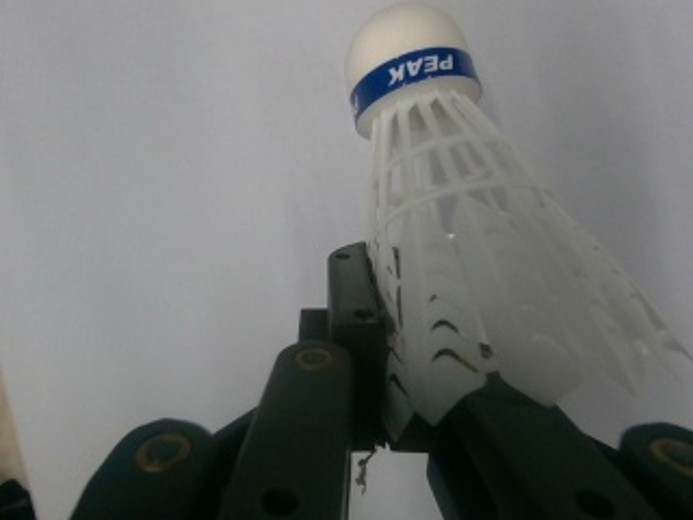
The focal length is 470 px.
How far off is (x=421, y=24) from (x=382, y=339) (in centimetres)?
4.9

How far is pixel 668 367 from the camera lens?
0.508ft

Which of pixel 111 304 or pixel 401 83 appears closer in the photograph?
pixel 401 83

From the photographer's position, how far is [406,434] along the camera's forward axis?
0.074 metres

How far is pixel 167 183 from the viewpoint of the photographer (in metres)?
0.161

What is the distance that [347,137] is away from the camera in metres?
0.157

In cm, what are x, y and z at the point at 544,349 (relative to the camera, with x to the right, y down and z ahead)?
(2.8, 1.3, 6.9)

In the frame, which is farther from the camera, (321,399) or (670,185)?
(670,185)

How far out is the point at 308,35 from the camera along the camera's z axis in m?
0.156

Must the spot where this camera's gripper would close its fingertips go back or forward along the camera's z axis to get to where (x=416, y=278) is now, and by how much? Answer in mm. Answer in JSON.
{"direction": "back", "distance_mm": 42}

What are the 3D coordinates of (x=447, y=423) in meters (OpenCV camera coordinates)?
(0.015, 0.024, 0.069)

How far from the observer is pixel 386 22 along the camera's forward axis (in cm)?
7.3

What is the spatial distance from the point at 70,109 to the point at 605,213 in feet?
0.608

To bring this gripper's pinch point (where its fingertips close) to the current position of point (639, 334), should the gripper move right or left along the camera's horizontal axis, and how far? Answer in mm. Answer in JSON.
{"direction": "right", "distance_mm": 39}

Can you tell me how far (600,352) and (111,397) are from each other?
160 millimetres

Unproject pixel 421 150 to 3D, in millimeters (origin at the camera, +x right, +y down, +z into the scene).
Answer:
(11, -16, 69)

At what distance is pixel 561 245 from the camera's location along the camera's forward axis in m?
0.069

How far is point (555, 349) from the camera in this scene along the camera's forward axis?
69mm

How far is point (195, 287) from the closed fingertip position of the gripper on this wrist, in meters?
0.075

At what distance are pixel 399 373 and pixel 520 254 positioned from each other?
0.026 meters

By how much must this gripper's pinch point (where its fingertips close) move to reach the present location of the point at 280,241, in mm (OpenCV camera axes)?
(-26, -13, 47)

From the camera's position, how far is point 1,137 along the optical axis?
6.47 inches

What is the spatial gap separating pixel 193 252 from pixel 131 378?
0.169 feet

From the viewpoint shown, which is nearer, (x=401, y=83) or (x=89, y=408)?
(x=401, y=83)

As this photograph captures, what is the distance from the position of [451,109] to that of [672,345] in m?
0.131
